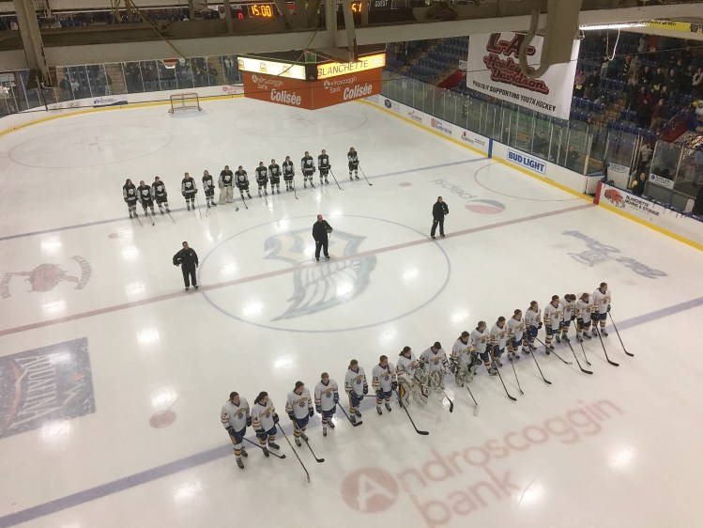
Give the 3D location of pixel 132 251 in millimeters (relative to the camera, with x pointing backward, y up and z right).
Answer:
(-12684, 299, -5148)

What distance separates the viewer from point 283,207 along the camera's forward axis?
15.0m

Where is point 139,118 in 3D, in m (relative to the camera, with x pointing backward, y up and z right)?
(-24.34, 6.55, -9.58)

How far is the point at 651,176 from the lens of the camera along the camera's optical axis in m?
13.9

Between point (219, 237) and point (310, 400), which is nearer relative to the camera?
point (310, 400)

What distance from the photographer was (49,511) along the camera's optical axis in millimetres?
6480

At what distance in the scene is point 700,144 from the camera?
51.0 feet

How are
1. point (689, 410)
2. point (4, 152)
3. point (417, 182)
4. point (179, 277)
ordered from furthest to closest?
point (4, 152) > point (417, 182) > point (179, 277) > point (689, 410)

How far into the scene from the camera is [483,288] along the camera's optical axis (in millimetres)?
10881

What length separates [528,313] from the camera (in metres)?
8.57

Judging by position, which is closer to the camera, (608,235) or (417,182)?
(608,235)

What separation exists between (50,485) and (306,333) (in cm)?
441

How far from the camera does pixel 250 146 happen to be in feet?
66.7

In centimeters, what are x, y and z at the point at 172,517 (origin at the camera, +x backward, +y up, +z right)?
(-637, -299, -212)

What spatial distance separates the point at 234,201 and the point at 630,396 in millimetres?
11243

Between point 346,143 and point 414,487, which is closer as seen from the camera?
point 414,487

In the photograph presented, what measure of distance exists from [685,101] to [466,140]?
6.96m

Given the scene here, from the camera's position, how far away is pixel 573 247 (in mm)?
12464

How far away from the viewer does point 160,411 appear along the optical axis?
7999 millimetres

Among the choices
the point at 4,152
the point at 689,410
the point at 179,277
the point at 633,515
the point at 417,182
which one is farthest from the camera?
the point at 4,152

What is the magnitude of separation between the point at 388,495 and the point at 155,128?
20.4 metres

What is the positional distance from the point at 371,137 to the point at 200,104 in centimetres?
1032

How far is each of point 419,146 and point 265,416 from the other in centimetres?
1518
